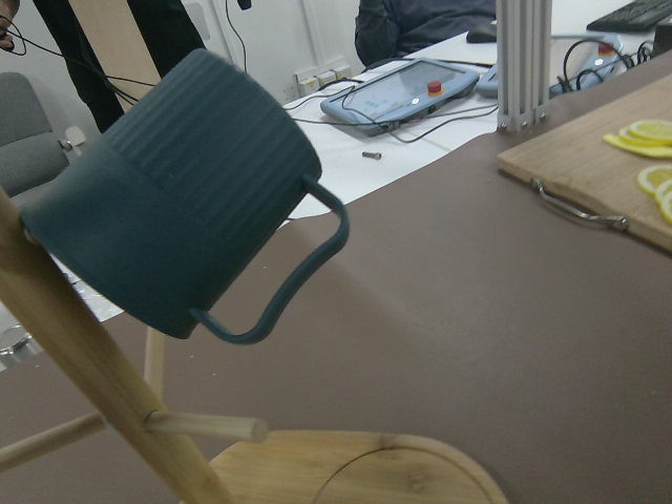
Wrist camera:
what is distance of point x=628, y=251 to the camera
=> It's 17.2 inches away.
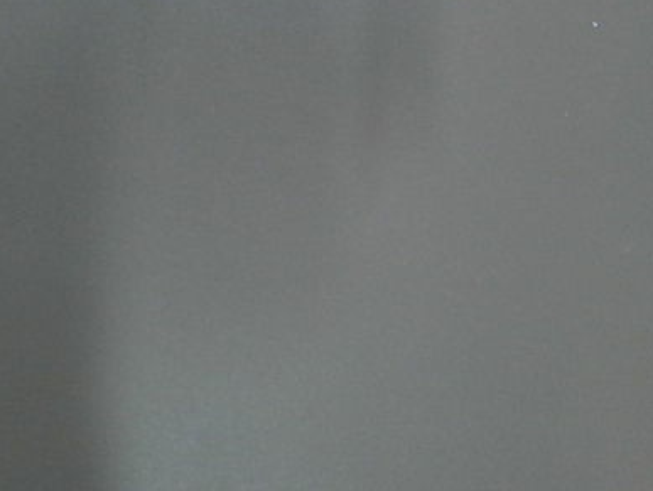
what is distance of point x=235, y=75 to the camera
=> It's 13.4 inches away.
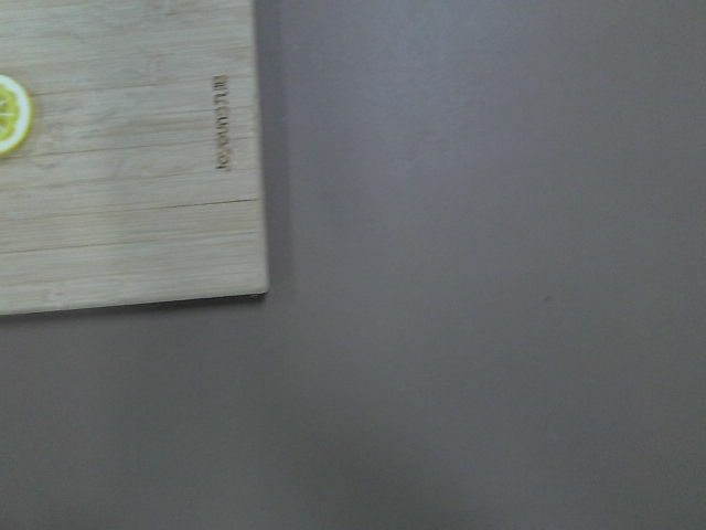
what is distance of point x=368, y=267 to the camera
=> It's 14.5 inches away.
